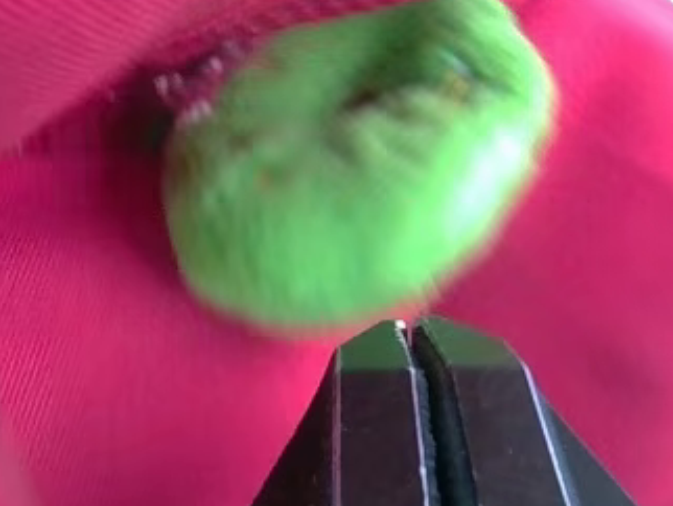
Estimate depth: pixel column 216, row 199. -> about 0.116 meters
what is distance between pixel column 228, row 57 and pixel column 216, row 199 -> about 0.024 meters
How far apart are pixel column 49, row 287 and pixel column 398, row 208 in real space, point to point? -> about 0.055 meters
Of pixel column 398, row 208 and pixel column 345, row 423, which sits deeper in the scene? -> pixel column 398, row 208
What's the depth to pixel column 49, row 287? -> about 0.123 meters
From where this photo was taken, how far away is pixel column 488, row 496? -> about 0.061 meters
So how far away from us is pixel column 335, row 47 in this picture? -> about 0.124 meters
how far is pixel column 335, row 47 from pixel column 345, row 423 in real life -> about 0.072 meters
